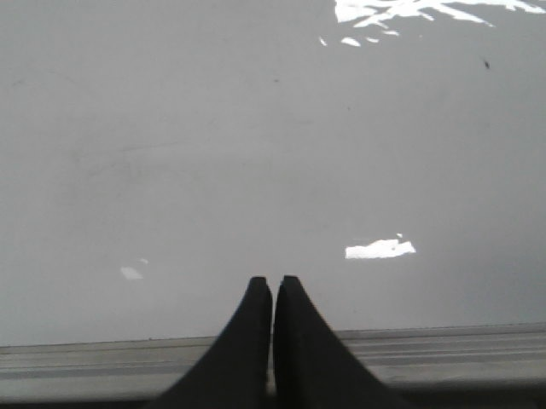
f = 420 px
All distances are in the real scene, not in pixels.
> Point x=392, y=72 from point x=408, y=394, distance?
11.7 cm
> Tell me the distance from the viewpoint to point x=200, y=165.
16.7 cm
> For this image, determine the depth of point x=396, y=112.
16.0 cm
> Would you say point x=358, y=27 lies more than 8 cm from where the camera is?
yep
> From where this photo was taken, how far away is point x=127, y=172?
17.0 cm
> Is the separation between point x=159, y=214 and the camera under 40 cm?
yep
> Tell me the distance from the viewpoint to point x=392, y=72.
16.2 cm
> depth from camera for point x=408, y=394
15.0 cm
